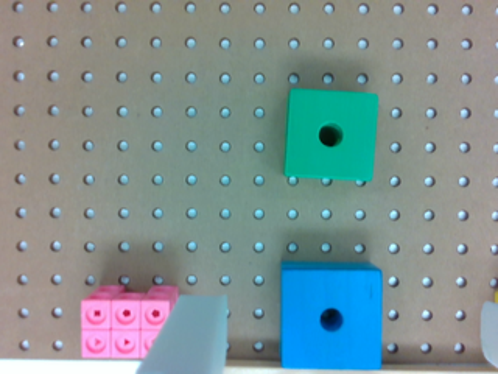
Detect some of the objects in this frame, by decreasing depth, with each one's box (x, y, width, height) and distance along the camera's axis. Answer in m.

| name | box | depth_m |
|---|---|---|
| blue cube block | [280, 262, 103, 107] | 0.356 |
| pink block | [93, 285, 33, 10] | 0.349 |
| pink block | [148, 285, 31, 20] | 0.347 |
| green cube block | [285, 89, 93, 92] | 0.344 |
| pink block | [110, 330, 30, 28] | 0.325 |
| pink block | [81, 330, 29, 28] | 0.325 |
| pink block | [140, 330, 20, 28] | 0.323 |
| pink block | [81, 291, 33, 38] | 0.323 |
| pink block | [110, 293, 35, 37] | 0.322 |
| pink block | [142, 293, 32, 37] | 0.322 |

